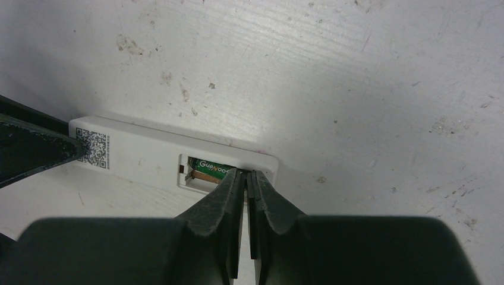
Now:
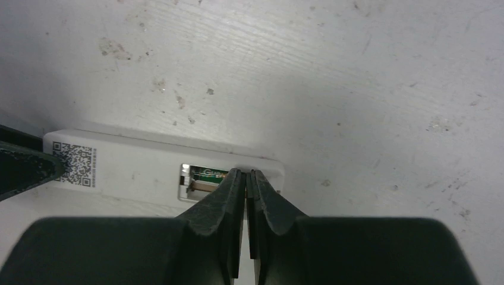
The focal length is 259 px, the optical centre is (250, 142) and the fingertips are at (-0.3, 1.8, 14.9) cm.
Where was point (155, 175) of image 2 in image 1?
[158, 162]
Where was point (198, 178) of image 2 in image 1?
[195, 168]
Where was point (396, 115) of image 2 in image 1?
[397, 115]
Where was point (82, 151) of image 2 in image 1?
[98, 137]
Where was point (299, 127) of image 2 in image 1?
[296, 123]
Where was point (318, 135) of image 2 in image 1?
[315, 131]
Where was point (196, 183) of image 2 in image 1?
[195, 172]
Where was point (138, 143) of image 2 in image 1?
[146, 132]
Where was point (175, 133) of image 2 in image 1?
[180, 123]
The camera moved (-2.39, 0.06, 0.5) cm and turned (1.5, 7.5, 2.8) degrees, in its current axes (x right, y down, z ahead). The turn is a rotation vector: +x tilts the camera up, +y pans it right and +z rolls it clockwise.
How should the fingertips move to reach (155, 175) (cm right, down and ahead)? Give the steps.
Match in image 1: (158, 162)
Lens distortion: small
Without the rotation = (158, 162) rotated by (-1.5, -7.5, -2.8) degrees = (119, 176)
Disparity in x = 119 - 155 = -36 px
Pixels from centre = 119 - 250 = -131 px
Depth = (focal length · move right - pixels from centre · move ahead) / disparity = (259 · (-2.39) - (-131) · 0.5) / (-36) = (-619.01 - (-65.5)) / (-36) = -553.51 / (-36) = 15.4 cm
Right of the camera = (x - centre x) · depth / focal length = (155 - 250) · 15.4 / 259 = -5.6 cm
Down from the camera = (y - centre y) · depth / focal length = (175 - 142) · 15.4 / 259 = 2.0 cm
From the fingertips = (right, down, depth) - fingertips = (-5.6, 2.0, 15.4) - (-0.3, 1.8, 14.9) = (-5.3, 0.2, 0.5) cm
Between the fingers? no
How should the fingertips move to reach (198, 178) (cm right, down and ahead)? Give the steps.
Match in image 1: (195, 168)
Lens distortion: small
Without the rotation = (195, 168) rotated by (-1.5, -7.5, -2.8) degrees = (160, 180)
Disparity in x = 160 - 198 = -38 px
Pixels from centre = 160 - 250 = -90 px
Depth = (focal length · move right - pixels from centre · move ahead) / disparity = (259 · (-2.39) - (-90) · 0.5) / (-38) = (-619.01 - (-45)) / (-38) = -574.01 / (-38) = 15.1 cm
Right of the camera = (x - centre x) · depth / focal length = (198 - 250) · 15.1 / 259 = -3.0 cm
Down from the camera = (y - centre y) · depth / focal length = (178 - 142) · 15.1 / 259 = 2.1 cm
From the fingertips = (right, down, depth) - fingertips = (-3.0, 2.1, 15.1) - (-0.3, 1.8, 14.9) = (-2.7, 0.3, 0.2) cm
Between the fingers? maybe
